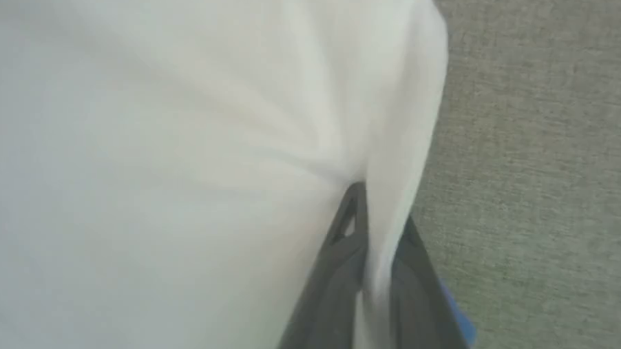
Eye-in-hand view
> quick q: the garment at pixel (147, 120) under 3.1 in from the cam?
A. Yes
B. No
B.
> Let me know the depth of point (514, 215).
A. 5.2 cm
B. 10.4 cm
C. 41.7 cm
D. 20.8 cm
B.
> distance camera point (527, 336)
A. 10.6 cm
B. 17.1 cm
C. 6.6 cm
A.
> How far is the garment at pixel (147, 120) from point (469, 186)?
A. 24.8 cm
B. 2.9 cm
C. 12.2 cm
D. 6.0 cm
C.
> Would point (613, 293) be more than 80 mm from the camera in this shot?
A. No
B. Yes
B.
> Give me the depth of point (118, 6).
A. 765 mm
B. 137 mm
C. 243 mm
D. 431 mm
B.
